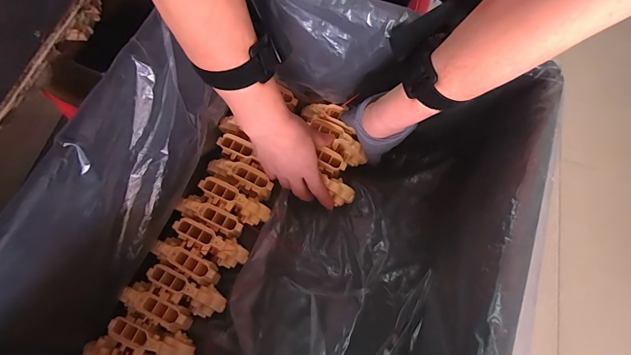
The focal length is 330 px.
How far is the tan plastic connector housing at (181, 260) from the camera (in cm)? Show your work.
Edge pixels: (156, 242), (218, 280)
Actual size ≈ 10.0 cm
Size in pixels = √((218 − 156)² + (280 − 242)²) = 73 px
Depth = focal length × actual size ÷ size in pixels = 330 × 10.0 ÷ 73 = 45.2 cm
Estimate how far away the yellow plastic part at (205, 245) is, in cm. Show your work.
Edge pixels: (172, 226), (246, 259)
Actual size ≈ 11.2 cm
Size in pixels = √((246 − 172)² + (259 − 226)²) = 81 px
Depth = focal length × actual size ÷ size in pixels = 330 × 11.2 ÷ 81 = 45.6 cm
